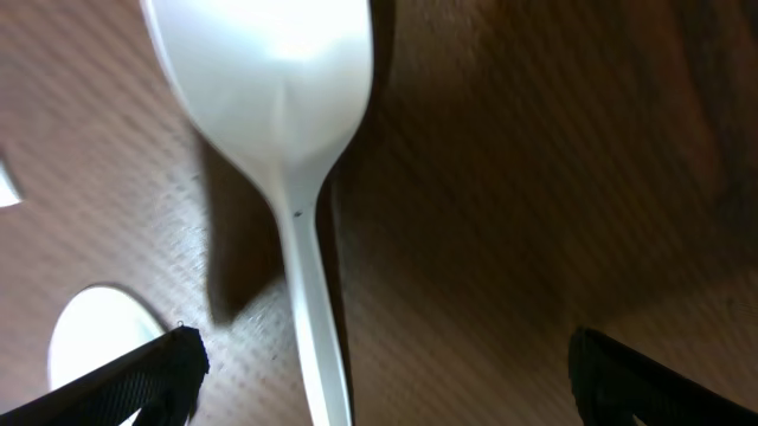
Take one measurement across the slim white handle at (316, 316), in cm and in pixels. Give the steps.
Actual span ≈ 1.1 cm
Edge pixels: (294, 320), (332, 314)
Apparent span = √((332 - 294)² + (320 - 314)²) = 38 px
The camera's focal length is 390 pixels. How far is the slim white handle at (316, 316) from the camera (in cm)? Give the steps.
Distance from the camera = focal length · actual span / apparent span = 390 · 1.1 / 38 = 11.3 cm
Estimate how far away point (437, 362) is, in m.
0.109
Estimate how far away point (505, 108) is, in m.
0.082
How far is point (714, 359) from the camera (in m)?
0.109
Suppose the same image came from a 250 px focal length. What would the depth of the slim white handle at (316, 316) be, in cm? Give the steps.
Distance from the camera = focal length · actual span / apparent span = 250 · 1.1 / 38 = 7.2 cm
